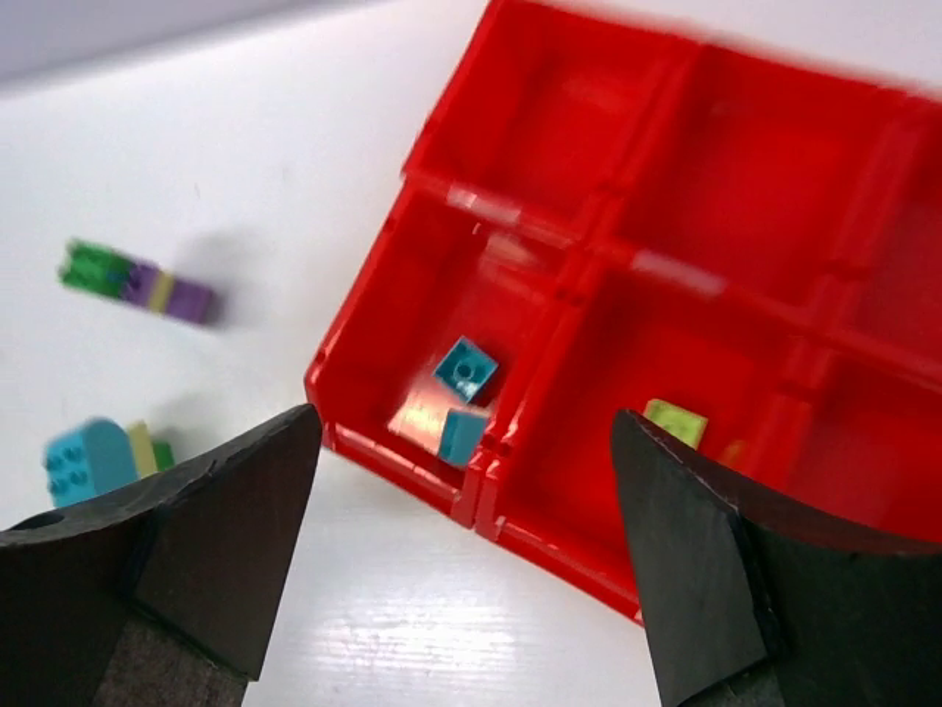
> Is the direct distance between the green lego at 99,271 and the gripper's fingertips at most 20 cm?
No
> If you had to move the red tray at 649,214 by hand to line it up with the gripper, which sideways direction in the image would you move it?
Left
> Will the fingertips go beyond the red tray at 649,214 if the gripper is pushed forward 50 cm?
Yes
